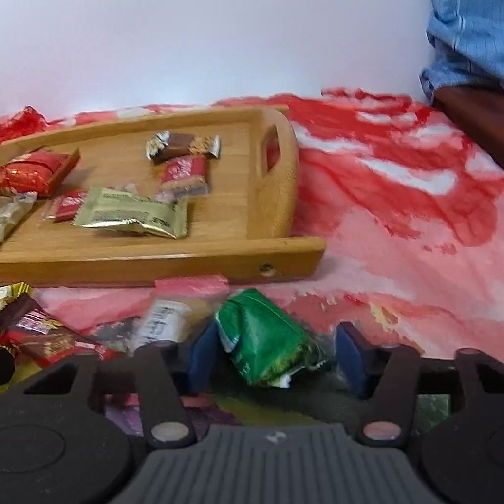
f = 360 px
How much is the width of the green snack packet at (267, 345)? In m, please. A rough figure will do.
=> 0.03 m
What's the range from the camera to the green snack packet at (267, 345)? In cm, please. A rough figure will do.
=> 13 cm
